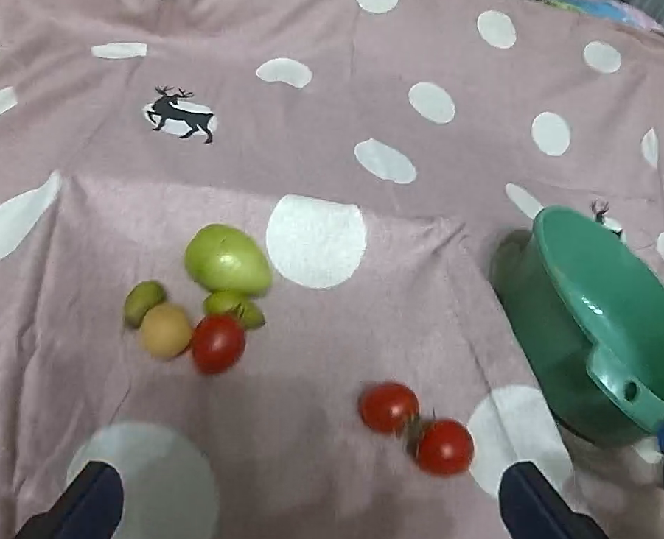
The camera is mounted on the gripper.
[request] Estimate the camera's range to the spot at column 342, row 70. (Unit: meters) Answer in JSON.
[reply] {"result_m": 0.537}
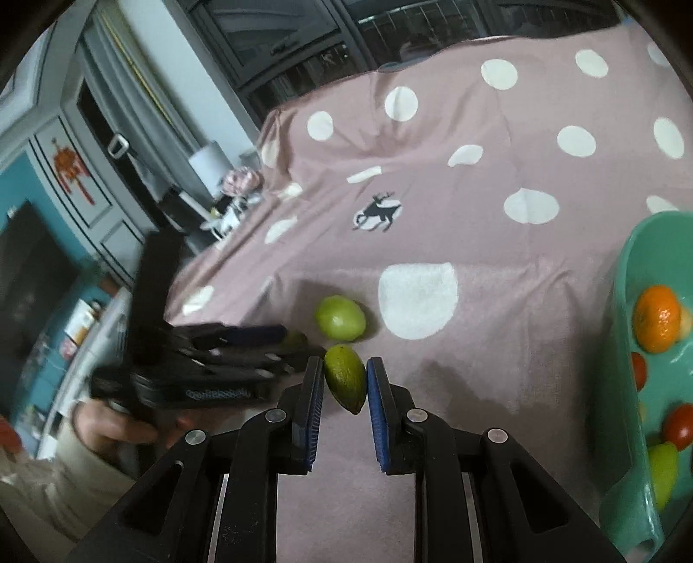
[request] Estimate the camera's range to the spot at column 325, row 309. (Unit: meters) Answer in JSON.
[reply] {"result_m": 0.219}
